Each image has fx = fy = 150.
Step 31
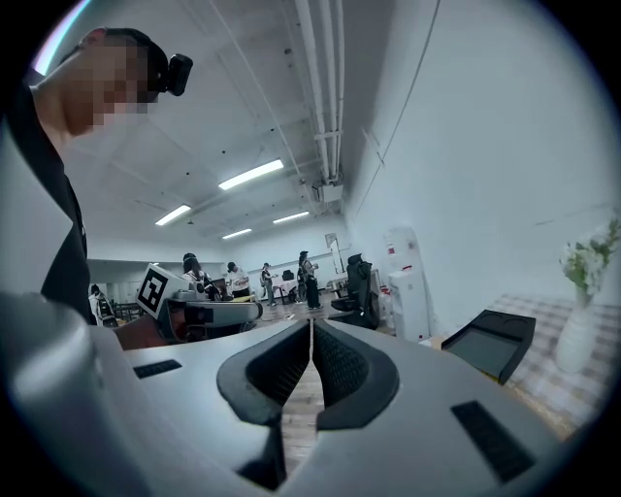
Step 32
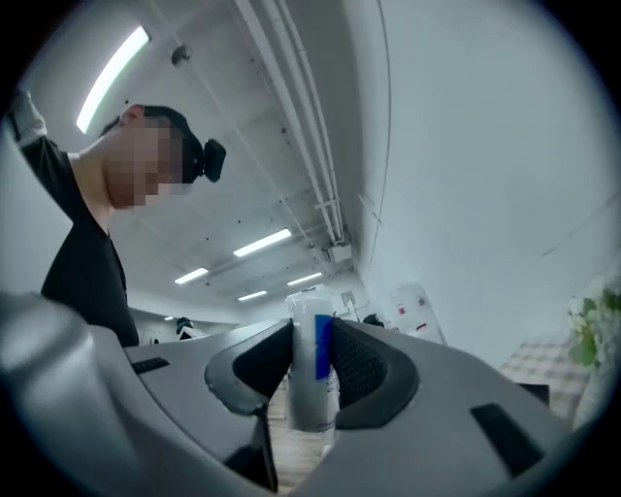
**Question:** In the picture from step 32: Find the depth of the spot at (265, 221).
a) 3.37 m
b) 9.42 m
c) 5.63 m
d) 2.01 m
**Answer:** a) 3.37 m

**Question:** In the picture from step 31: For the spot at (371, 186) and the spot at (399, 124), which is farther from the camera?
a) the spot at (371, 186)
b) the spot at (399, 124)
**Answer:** a) the spot at (371, 186)

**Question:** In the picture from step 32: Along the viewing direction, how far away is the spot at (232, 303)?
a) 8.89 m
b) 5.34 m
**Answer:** b) 5.34 m

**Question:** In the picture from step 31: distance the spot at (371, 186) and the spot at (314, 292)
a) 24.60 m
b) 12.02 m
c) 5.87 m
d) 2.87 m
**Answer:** d) 2.87 m

